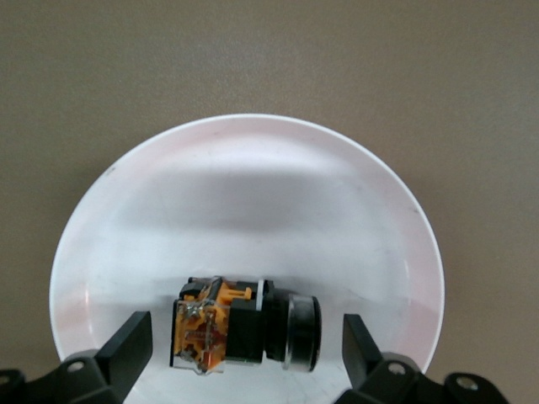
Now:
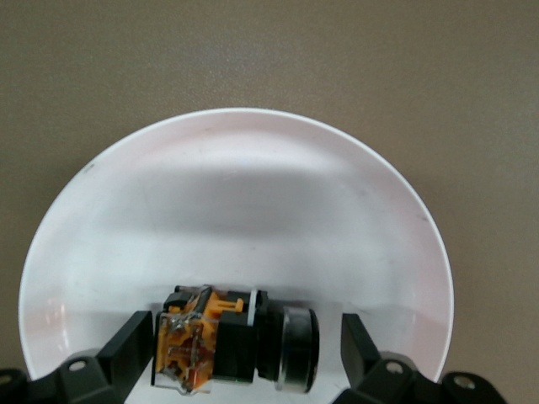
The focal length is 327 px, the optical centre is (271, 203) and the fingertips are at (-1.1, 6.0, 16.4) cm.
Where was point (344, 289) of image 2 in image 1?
[344, 278]
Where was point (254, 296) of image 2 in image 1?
[261, 285]
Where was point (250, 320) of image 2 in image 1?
[259, 306]
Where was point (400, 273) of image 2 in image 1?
[395, 262]
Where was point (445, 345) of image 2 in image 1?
[437, 328]
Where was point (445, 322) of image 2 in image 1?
[437, 308]
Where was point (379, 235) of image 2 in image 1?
[375, 227]
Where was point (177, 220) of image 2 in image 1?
[189, 217]
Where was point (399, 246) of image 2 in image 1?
[394, 237]
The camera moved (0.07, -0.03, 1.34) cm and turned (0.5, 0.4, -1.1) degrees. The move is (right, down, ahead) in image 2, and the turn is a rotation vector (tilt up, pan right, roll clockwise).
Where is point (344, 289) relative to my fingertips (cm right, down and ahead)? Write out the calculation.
In image 1: (344, 278)
Lens distortion: small
Corrected for the turn = (344, 278) rotated by (-0.5, -0.4, 1.1) degrees = (340, 282)
Disparity in y = 282 − 289 = -7 px, too small to triangulate
Estimated depth ≈ 16.0 cm
Right of the camera = (x − centre x) × depth / focal length = (344 − 271) × 16.0 / 327 = 3.6 cm
Down from the camera = (y − centre y) × depth / focal length = (289 − 203) × 16.0 / 327 = 4.2 cm
From the fingertips = (right, down, depth) − fingertips = (3.6, 4.2, 16.0) − (-1.1, 6.0, 16.4) = (4.7, -1.8, -0.4) cm
If I closed now, would that point be between the fingertips? maybe
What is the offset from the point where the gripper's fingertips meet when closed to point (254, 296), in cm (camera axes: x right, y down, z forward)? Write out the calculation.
In image 1: (261, 285)
Lens distortion: small
Corrected for the turn = (261, 285) rotated by (-0.5, -0.4, 1.1) degrees = (257, 288)
Disparity in y = 288 − 296 = -8 px, too small to triangulate
Estimated depth ≈ 14.5 cm
Right of the camera = (x − centre x) × depth / focal length = (254 − 271) × 14.5 / 327 = -0.8 cm
Down from the camera = (y − centre y) × depth / focal length = (296 − 203) × 14.5 / 327 = 4.1 cm
From the fingertips = (right, down, depth) − fingertips = (-0.8, 4.1, 14.5) − (-1.1, 6.0, 16.4) = (0.3, -1.9, -1.9) cm
If I closed now, would that point be between the fingertips? no
